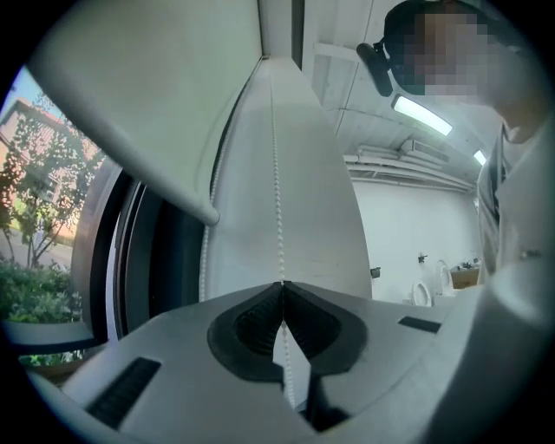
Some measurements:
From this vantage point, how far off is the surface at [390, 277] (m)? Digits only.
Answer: 1.421
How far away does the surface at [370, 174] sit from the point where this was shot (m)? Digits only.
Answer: 1.833
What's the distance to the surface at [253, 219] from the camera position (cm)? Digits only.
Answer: 17.3
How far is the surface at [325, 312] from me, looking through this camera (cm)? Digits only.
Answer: 6.2
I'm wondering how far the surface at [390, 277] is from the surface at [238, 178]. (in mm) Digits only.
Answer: 2220
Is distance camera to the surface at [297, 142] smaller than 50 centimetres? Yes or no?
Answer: yes
